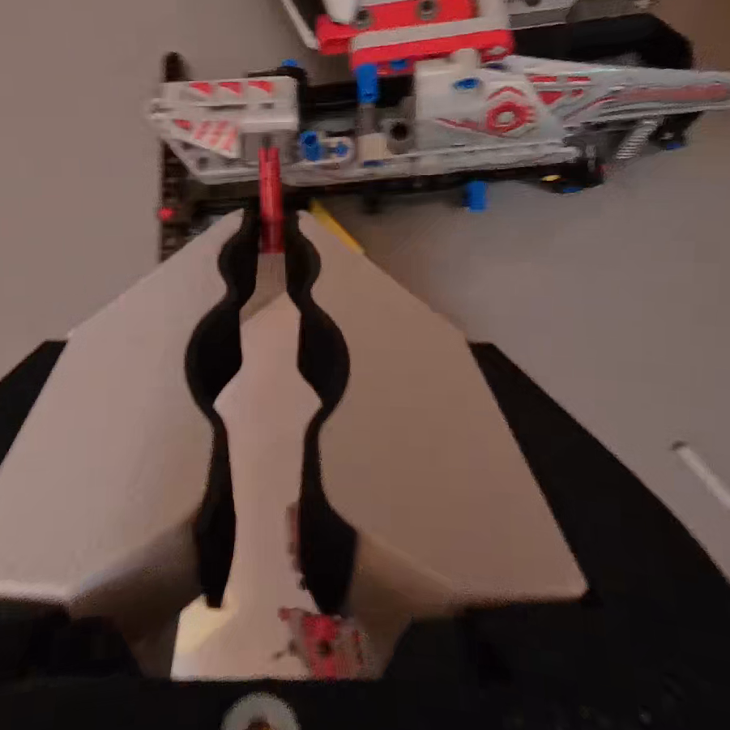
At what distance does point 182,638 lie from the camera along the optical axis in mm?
222

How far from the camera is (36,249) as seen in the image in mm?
235

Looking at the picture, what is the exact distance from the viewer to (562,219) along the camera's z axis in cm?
25.1

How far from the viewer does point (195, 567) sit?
0.072 metres

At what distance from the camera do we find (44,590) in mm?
63

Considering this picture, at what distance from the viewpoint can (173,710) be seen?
0.175ft
